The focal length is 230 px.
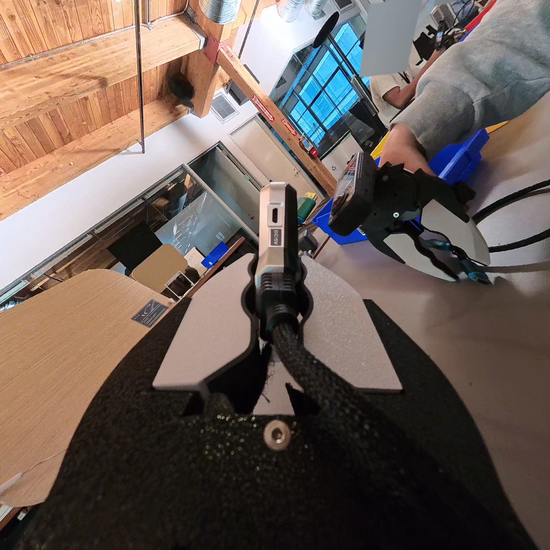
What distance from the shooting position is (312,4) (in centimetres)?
415.4

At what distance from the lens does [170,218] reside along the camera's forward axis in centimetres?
396.4

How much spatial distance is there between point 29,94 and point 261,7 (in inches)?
152.16

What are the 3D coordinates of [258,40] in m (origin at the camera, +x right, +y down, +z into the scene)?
(-0.290, -4.132, 4.067)

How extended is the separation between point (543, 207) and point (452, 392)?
0.338 metres

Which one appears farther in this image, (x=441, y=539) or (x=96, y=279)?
(x=96, y=279)

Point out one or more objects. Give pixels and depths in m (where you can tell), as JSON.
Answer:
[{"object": "grey sleeve", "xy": [476, 74], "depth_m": 0.239}, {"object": "thick black cable", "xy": [512, 196]}, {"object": "light wood tabletop", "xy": [59, 327], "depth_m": 0.362}, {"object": "blue bin", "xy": [458, 160], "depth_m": 0.380}, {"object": "thick braided cable", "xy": [300, 357]}, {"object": "silver adapter box", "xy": [275, 226], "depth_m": 0.103}]

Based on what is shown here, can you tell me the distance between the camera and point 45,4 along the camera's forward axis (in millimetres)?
2024

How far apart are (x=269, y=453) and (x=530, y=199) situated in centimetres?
40.7

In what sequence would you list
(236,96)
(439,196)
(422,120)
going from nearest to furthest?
(439,196) → (422,120) → (236,96)

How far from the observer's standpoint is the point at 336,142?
440.7 cm

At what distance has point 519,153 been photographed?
1.176 feet

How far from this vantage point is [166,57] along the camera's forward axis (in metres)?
2.922

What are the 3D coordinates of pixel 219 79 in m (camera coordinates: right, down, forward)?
(-1.105, -3.904, 4.601)

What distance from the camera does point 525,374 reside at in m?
0.169

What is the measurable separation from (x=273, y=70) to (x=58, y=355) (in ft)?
18.485

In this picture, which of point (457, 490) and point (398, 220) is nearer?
point (457, 490)

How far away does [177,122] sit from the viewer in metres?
4.195
